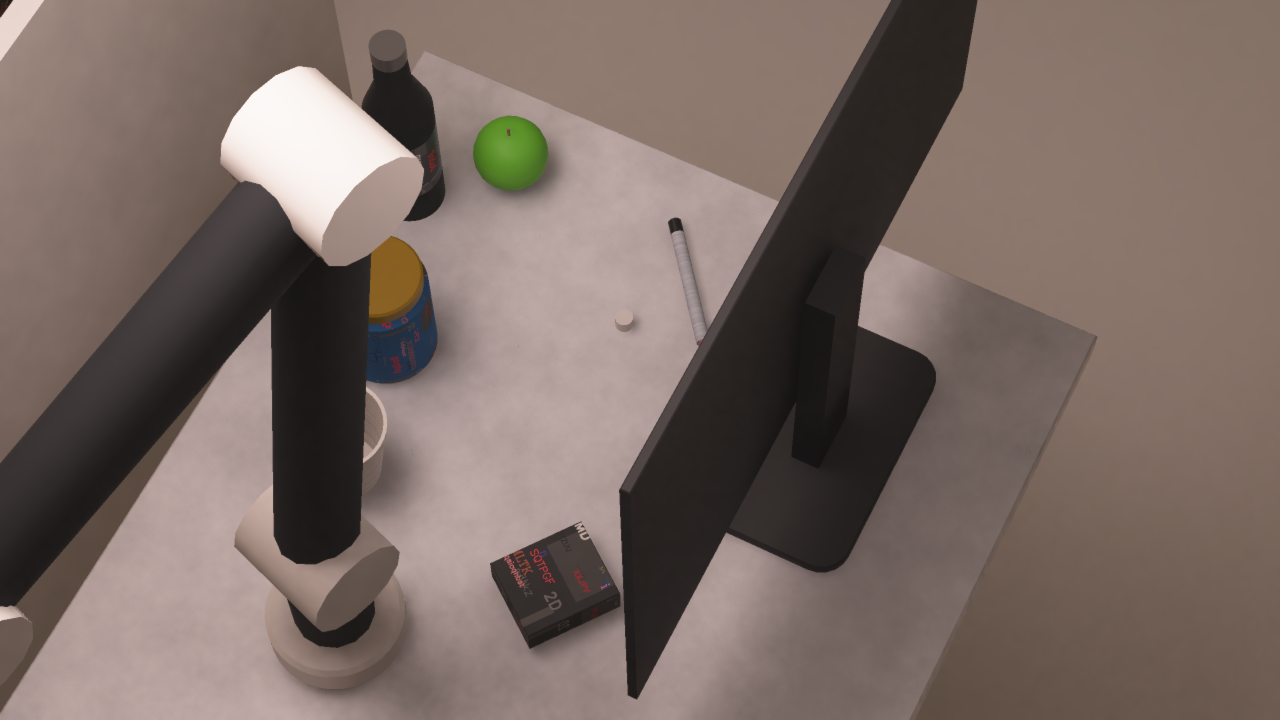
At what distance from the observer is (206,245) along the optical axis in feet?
5.610

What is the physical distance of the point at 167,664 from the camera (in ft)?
7.358

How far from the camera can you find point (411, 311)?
2269mm

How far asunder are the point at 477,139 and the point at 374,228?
2.291 feet

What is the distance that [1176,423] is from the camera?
3148mm

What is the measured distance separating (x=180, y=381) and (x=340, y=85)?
0.952 metres

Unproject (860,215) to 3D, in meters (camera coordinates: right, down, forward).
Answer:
(0.170, -0.111, 2.147)

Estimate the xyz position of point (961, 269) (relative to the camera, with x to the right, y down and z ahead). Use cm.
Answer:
(37.4, -10.5, 324.2)

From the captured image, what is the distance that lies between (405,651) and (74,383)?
0.574 meters

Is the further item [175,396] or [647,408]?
[647,408]

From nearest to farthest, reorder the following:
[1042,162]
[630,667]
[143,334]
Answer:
[143,334] < [630,667] < [1042,162]

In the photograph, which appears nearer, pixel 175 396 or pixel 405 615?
pixel 175 396

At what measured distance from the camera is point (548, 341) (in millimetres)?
2373

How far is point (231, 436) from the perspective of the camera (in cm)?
233.5

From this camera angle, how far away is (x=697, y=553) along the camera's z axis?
2.094 m

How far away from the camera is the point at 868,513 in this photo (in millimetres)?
2287

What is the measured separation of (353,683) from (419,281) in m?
0.328
